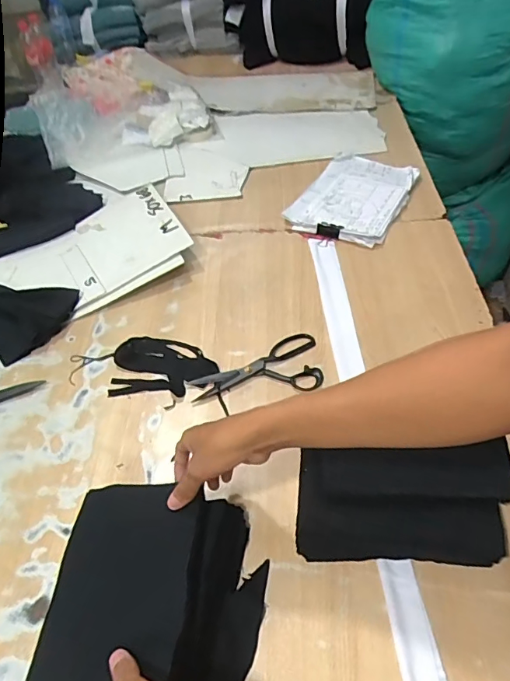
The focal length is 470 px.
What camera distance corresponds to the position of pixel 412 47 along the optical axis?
50.34 inches

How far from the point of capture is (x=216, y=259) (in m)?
0.983

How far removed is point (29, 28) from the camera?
4.934 ft

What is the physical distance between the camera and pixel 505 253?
1.837m

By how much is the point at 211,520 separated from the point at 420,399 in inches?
12.68

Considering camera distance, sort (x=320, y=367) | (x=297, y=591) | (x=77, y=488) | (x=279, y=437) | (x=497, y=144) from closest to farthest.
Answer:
(x=279, y=437)
(x=297, y=591)
(x=77, y=488)
(x=320, y=367)
(x=497, y=144)

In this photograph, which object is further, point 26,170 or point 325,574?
point 26,170

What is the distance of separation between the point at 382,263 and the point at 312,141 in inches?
22.06

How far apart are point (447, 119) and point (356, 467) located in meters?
1.157

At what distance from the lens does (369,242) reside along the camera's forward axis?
94.6cm

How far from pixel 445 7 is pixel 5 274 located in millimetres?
1235

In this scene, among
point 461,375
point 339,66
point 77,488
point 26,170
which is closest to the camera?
point 461,375

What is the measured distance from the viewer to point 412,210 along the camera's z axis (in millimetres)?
1018

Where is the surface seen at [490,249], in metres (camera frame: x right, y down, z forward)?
(0.883, -0.343, 1.774)

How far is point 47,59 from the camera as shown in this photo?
5.252 ft

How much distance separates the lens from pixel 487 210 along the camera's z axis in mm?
1666

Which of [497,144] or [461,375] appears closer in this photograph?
[461,375]

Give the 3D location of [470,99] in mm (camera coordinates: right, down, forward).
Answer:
(573, -640, 1259)

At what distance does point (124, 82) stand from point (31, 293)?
3.036ft

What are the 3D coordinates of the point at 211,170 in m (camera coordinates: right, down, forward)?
(-0.112, -0.435, 1.213)

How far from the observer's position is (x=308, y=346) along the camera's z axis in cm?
80.5

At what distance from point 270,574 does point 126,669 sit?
8.41 inches

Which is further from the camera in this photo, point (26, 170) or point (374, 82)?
point (374, 82)
